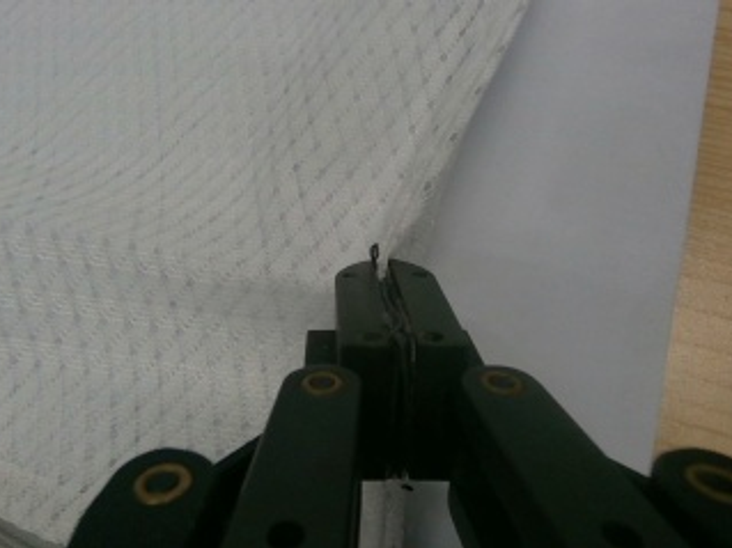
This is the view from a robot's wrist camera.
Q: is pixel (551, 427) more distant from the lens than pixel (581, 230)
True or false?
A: false
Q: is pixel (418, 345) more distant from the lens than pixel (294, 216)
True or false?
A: false
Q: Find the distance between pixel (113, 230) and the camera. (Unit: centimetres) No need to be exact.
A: 12 cm
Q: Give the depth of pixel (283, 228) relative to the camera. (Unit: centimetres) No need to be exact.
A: 12 cm
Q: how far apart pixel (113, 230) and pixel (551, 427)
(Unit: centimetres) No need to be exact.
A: 11 cm
